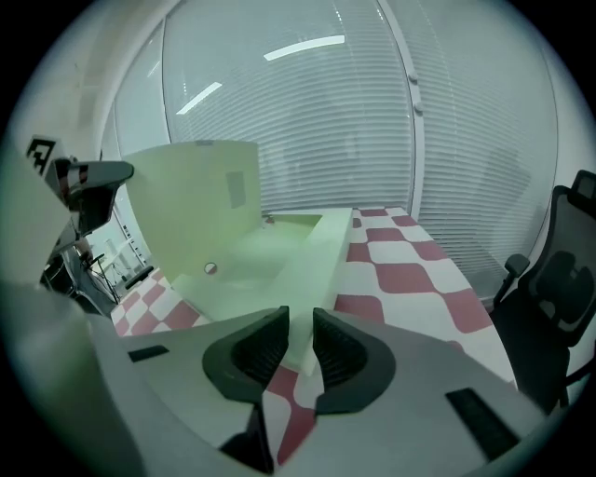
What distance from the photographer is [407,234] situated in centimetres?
28.4

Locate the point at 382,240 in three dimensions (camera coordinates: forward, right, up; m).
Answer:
(0.285, 0.183, -0.006)

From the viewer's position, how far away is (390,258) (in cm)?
23.2

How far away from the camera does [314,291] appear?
13.2 cm

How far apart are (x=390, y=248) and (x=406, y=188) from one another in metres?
0.33

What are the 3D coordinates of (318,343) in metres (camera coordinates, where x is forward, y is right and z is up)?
(0.091, 0.014, -0.079)

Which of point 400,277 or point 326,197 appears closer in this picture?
point 400,277

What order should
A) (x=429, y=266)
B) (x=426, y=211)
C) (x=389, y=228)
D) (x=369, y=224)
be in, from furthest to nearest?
(x=426, y=211) > (x=369, y=224) > (x=389, y=228) > (x=429, y=266)

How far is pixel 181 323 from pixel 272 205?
1.719ft

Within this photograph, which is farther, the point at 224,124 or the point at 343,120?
the point at 224,124

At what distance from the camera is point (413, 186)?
0.40 metres

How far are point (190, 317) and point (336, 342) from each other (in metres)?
0.25

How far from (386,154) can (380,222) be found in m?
0.25

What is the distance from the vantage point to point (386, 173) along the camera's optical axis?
42.5 cm

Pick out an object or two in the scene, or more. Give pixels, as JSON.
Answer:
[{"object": "small label", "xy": [237, 189]}]

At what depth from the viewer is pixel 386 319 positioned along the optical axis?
14.2 centimetres

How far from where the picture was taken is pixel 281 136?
1.478ft

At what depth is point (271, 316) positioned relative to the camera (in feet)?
0.29
